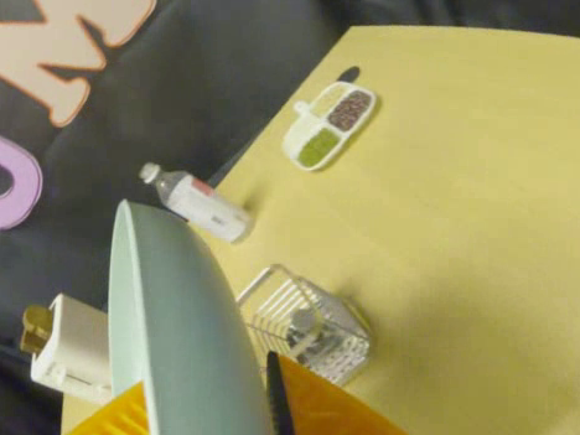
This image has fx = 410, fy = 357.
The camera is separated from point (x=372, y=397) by 0.347 m.
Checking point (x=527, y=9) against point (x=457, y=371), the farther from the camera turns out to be point (x=527, y=9).
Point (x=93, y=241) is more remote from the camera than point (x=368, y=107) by 0.328 m.
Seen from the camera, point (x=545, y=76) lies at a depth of 0.380 m.
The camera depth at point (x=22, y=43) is 0.614 m.
